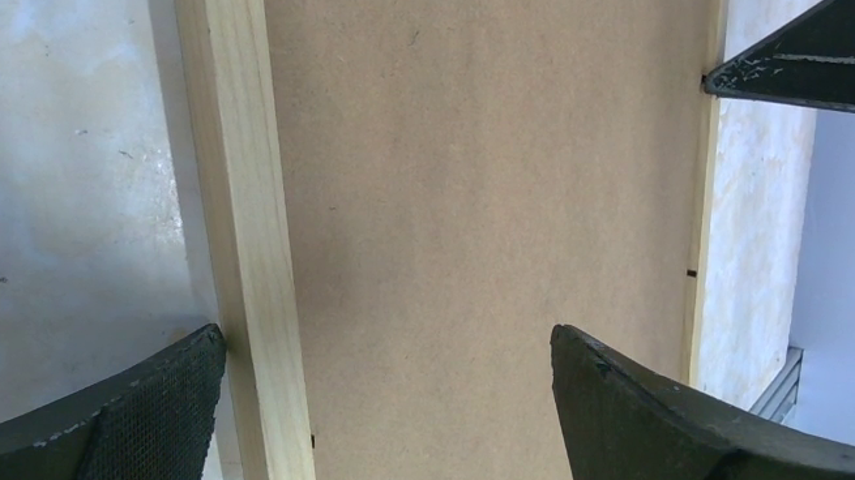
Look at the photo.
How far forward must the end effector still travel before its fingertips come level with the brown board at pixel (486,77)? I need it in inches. Approx. 4.0 inches.
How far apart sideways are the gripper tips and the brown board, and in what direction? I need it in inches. 1.4 inches to the right.
